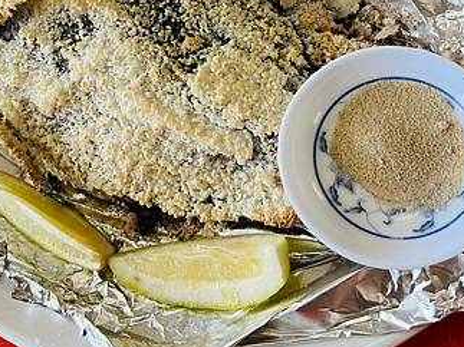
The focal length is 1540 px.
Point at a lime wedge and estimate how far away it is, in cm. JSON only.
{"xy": [207, 271], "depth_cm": 63.6}
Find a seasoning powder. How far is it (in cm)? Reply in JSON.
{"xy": [402, 144], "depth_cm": 59.8}
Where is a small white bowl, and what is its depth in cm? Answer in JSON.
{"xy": [362, 208], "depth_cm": 60.1}
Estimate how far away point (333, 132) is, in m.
0.606
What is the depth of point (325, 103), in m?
0.609
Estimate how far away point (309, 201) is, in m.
0.602
